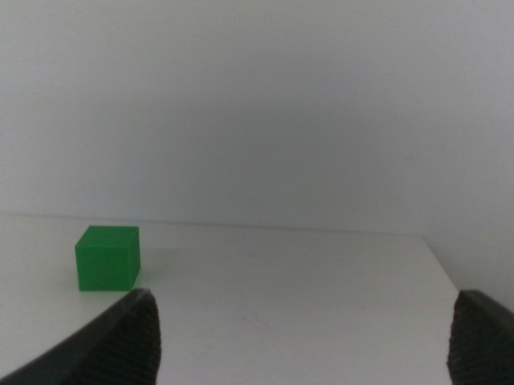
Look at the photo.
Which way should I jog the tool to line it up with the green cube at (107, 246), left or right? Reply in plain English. To line up with the green cube at (107, 246), the gripper must shift left.
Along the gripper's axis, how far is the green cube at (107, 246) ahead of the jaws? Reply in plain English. Along where the gripper points, the separation between its tips and the green cube at (107, 246) is 0.333m.
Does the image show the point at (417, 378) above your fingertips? No.
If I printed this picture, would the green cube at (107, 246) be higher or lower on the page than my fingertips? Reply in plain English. In the picture, the green cube at (107, 246) appears higher than the fingertips.
